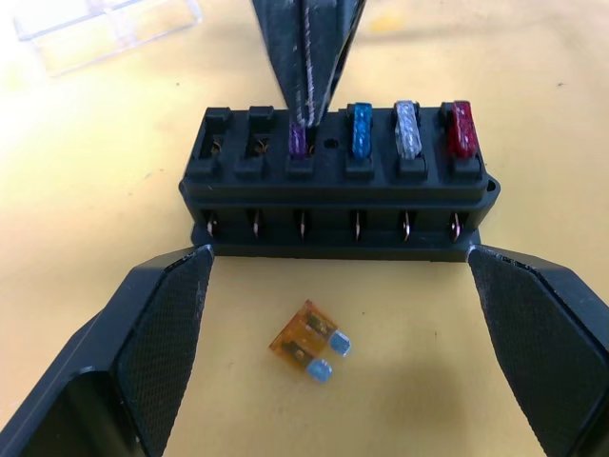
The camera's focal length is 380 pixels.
is the surface at column 502, row 288 closer than 0.2 m to the camera
True or false?
Answer:
true
Report the point-to-point distance between the black fuse box at column 338, row 182 and the loose orange fuse at column 311, row 346. Roughly is fine.
Answer:
Looks like 0.05 m.
If you measured straight from the red fuse at column 461, row 129 to the surface at column 570, row 281 with a ruler, what would you get? Roughly is fine.
Answer:
Roughly 0.05 m.
whats closer to the camera the loose orange fuse at column 311, row 346 or the surface at column 133, row 165
Answer:
The loose orange fuse at column 311, row 346 is nearer.
Where along the depth axis is the black fuse box at column 338, row 182, counting from the camera? Roughly is fine.
Answer:
I'd estimate 0.11 m.
With the red fuse at column 461, row 129 as zero, what's the depth of the surface at column 311, row 257? Roughly is fine.
Answer:
Estimated 0.02 m.
